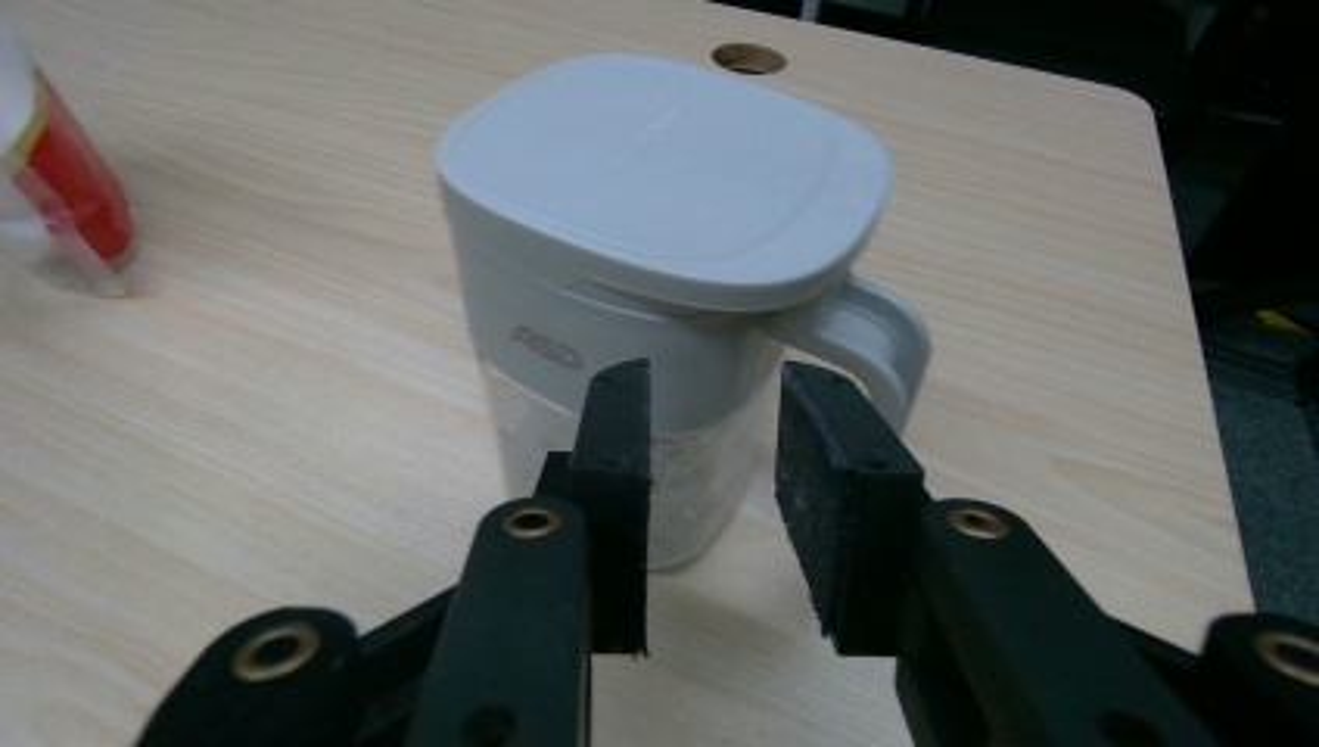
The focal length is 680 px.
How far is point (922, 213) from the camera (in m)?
0.33
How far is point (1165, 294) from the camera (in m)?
0.30
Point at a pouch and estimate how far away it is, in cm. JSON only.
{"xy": [63, 172], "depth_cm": 23.3}
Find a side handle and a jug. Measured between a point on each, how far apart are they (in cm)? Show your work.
Side handle: at (875, 343), depth ≈ 13.7 cm
Jug: at (654, 219), depth ≈ 12.3 cm
Gap across the image ≈ 5.0 cm
Depth gap = 13.7 - 12.3 = 1.4 cm
Distance = √(gap across the image² + depth gap²) = √(5.0² + 1.4²) = 5.2 cm
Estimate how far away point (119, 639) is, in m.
0.18
